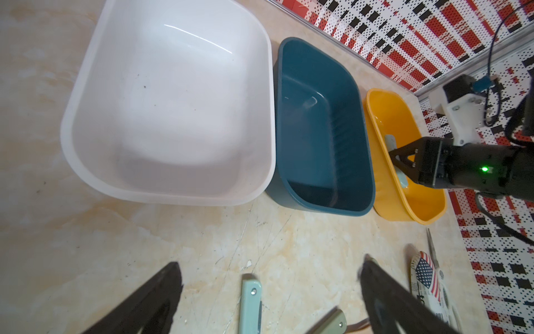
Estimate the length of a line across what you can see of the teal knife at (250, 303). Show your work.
Actual size ≈ 2.4 cm
Edges: (240, 303), (262, 304)
Size in the image = √((262 - 240)² + (304 - 303)²) = 22 px
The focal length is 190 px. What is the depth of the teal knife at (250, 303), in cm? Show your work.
Distance = focal length · actual size / size in the image = 190 · 2.4 / 22 = 20.7 cm
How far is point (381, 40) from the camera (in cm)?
54.4
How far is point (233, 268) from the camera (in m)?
0.209
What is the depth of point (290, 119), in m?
0.314
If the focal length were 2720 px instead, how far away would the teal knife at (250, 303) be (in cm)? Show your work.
Distance = focal length · actual size / size in the image = 2720 · 2.4 / 22 = 296.7 cm
